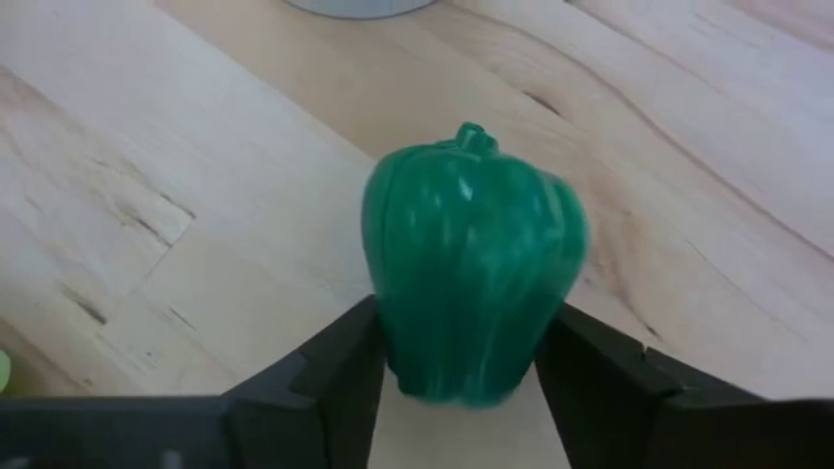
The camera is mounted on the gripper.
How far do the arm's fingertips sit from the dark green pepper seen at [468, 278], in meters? 0.038 m.
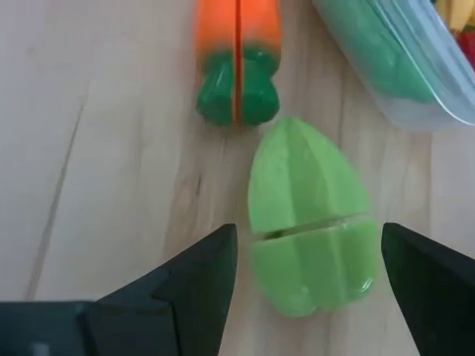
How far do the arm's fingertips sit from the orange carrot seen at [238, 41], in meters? 0.080 m.
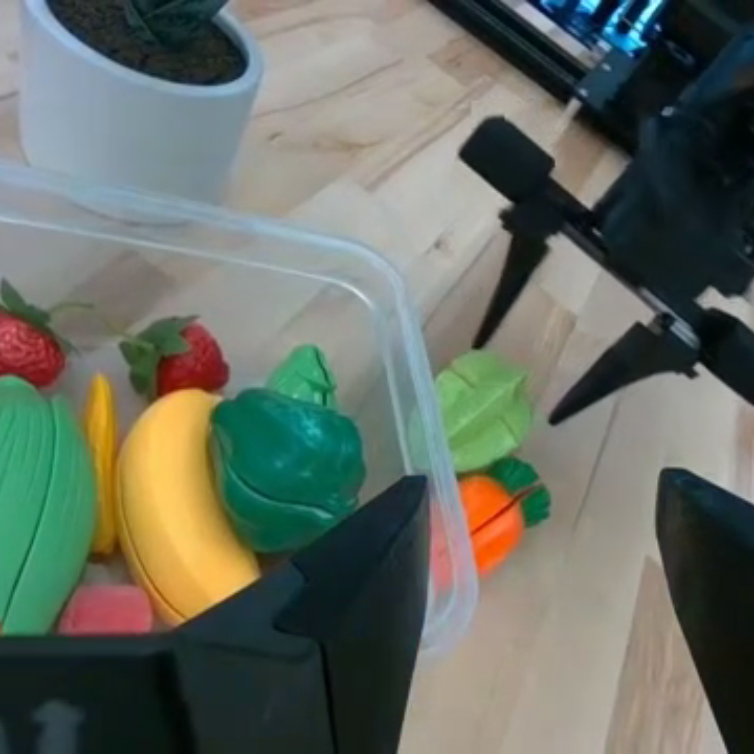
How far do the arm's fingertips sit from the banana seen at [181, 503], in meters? 0.149 m.
